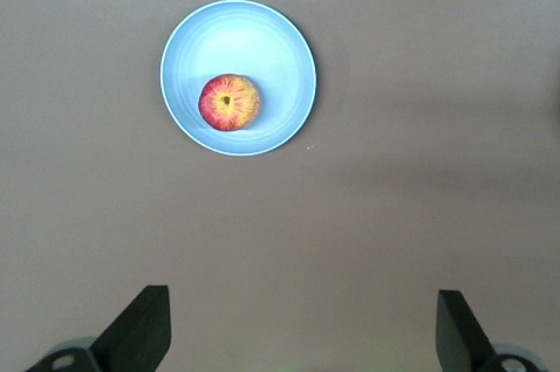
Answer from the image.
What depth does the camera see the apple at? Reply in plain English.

It's 0.548 meters away.

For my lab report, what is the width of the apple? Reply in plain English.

I'd put it at 0.071 meters.

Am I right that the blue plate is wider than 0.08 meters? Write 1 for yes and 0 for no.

1

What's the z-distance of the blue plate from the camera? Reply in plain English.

Estimated at 0.586 meters.

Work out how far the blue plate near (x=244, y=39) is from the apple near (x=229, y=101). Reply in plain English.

It's about 0.093 meters.

